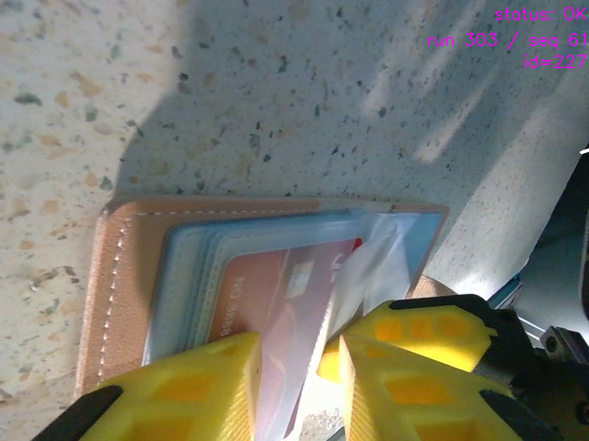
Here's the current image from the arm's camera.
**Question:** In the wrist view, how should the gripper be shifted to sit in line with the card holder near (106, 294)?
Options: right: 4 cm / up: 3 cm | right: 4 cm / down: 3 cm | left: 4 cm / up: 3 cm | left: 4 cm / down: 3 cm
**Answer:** left: 4 cm / up: 3 cm

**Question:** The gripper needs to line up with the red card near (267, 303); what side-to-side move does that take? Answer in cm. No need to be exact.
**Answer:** left: 1 cm

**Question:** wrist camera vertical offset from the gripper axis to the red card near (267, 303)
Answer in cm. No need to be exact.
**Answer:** up: 1 cm

